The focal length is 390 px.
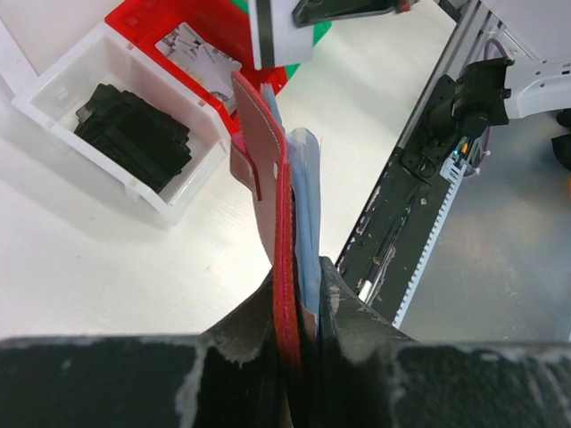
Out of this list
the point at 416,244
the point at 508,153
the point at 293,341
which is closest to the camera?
the point at 293,341

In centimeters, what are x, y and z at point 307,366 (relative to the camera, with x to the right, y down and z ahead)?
(0.5, 3.6, 9.0)

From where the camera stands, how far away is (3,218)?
1.337 feet

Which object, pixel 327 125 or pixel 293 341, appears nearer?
pixel 293 341

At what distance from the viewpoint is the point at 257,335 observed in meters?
0.079

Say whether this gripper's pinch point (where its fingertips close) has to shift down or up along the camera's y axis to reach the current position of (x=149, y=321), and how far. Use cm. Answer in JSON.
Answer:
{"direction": "down", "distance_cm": 10.0}

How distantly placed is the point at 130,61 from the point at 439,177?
46.7cm

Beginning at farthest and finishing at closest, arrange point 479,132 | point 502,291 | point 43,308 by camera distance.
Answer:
point 502,291
point 479,132
point 43,308

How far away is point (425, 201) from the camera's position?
0.592m

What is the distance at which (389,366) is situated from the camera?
35mm

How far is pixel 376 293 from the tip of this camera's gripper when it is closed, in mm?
417

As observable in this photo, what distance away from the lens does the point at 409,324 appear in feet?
1.797

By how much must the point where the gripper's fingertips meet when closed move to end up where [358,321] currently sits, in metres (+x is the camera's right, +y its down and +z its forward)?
(0.009, 0.005, -0.062)

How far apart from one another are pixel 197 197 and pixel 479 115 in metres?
0.383

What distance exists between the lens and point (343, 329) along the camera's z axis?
0.269 ft

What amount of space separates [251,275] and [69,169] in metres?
0.235

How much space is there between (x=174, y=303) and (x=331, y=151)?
0.955 feet

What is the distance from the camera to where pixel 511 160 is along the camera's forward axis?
26.66 inches

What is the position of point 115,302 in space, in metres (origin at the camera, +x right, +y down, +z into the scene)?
(-0.184, 0.097, 0.430)

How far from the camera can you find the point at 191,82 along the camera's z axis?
1.369 ft

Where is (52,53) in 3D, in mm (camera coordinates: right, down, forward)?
(-262, -182, 448)

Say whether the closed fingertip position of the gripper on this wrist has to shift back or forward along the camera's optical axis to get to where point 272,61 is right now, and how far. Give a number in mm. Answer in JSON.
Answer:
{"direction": "forward", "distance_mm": 195}

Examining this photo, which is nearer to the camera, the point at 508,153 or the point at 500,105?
the point at 500,105

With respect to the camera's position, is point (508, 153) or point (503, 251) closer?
point (503, 251)

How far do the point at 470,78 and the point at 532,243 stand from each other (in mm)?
342

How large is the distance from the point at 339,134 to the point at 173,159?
9.40 inches

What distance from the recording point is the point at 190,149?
1.550 feet
